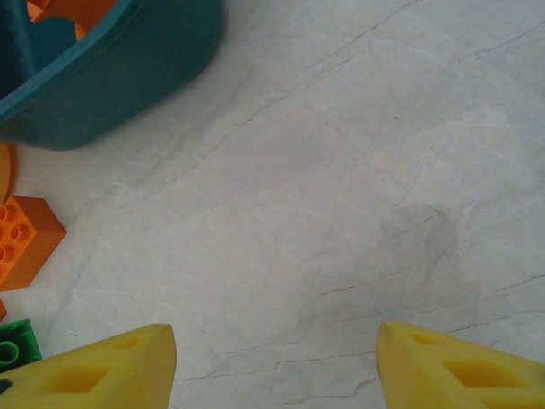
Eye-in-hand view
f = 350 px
From the camera's viewpoint, is point 524,228 closer in than point 107,378? Reply YES or NO. Answer: NO
What's the distance from my viewpoint to point 261,286? Answer: 6.3 inches
am i right that point 514,209 is further from camera than point 200,242
Reply YES or NO. Answer: NO
camera to point 353,308 distance pls Answer: 5.7 inches
Can you measure point 353,308 to point 514,209? Answer: 2.8 inches
how far away is point 127,256 from the camera in this shot Answer: 7.5 inches
Please estimate how far point 200,242 lies from point 524,228. Answer: 5.3 inches
